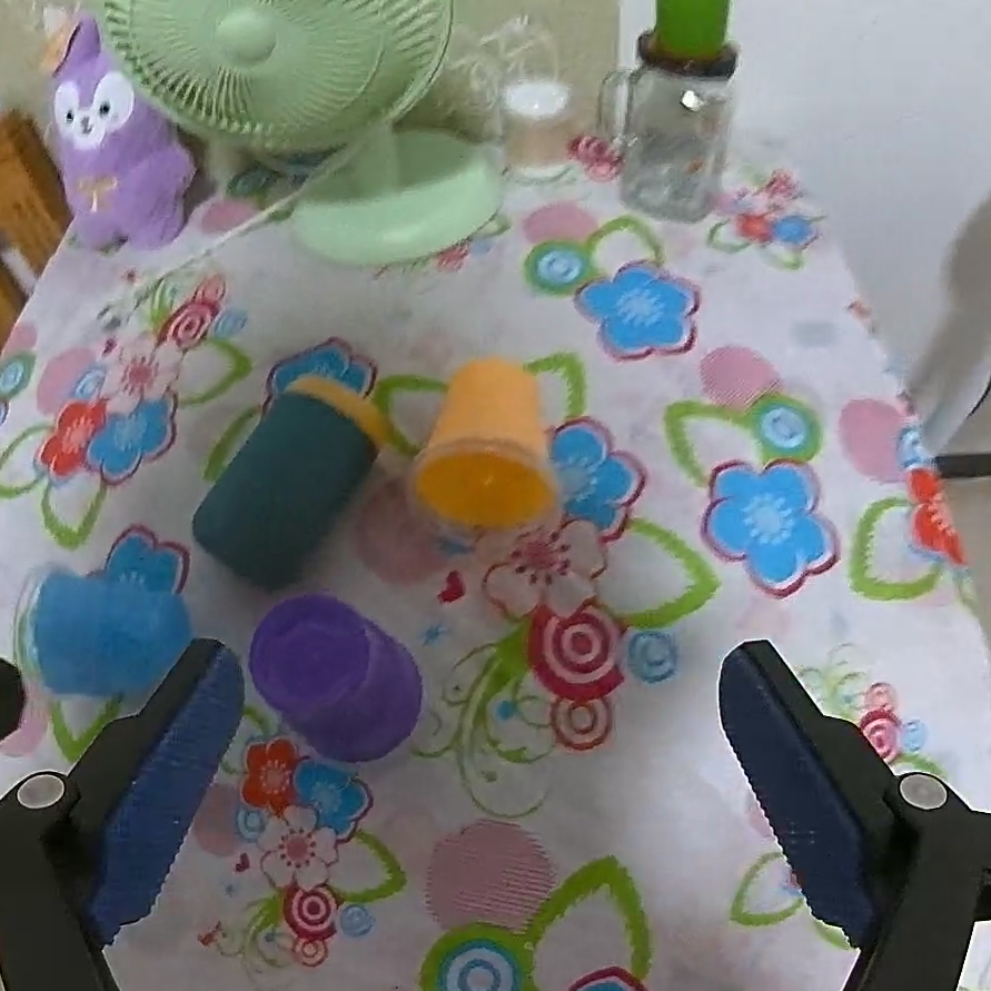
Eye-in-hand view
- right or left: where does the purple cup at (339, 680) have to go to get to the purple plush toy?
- Left.
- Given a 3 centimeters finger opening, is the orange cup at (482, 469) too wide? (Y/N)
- Y.
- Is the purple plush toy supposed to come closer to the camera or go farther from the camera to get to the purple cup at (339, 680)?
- Closer.
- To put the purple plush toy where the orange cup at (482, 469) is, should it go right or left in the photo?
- Right.
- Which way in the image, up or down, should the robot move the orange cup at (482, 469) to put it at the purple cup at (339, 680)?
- Down.
